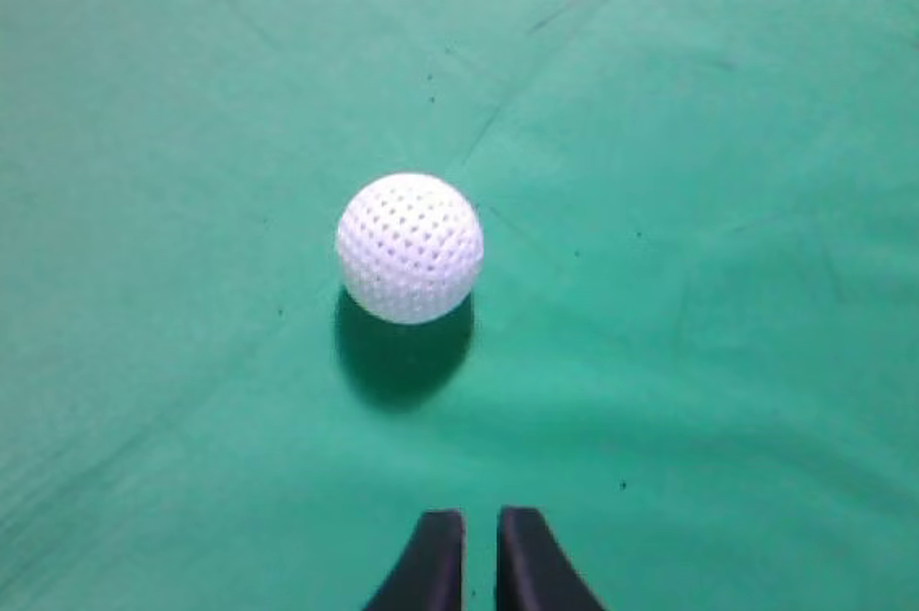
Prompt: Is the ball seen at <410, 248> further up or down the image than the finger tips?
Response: The ball seen at <410, 248> is further up in the image.

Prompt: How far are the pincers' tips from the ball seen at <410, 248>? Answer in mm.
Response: I estimate 94 millimeters.

